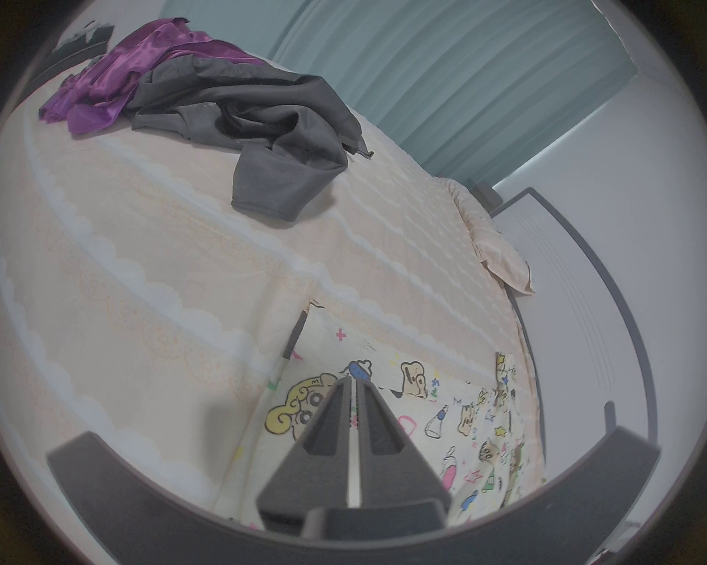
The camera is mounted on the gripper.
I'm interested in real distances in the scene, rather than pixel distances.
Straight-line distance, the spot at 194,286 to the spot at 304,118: 17 cm.
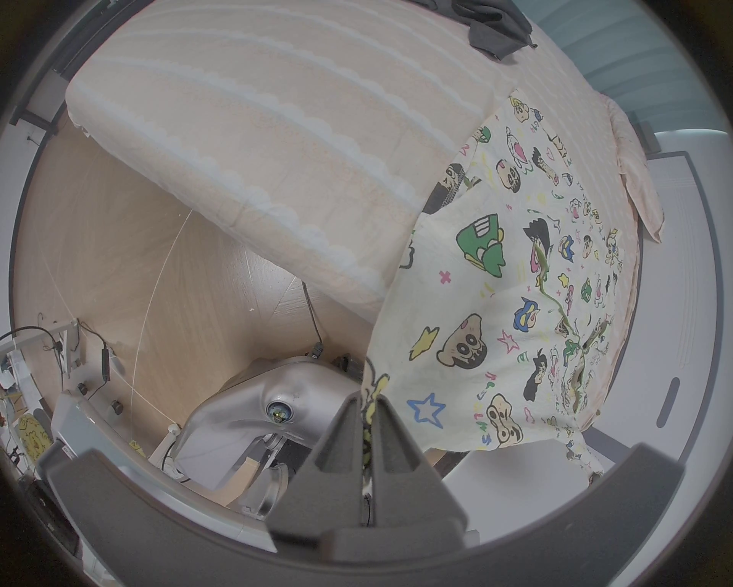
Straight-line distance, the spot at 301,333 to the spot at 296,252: 46 cm.
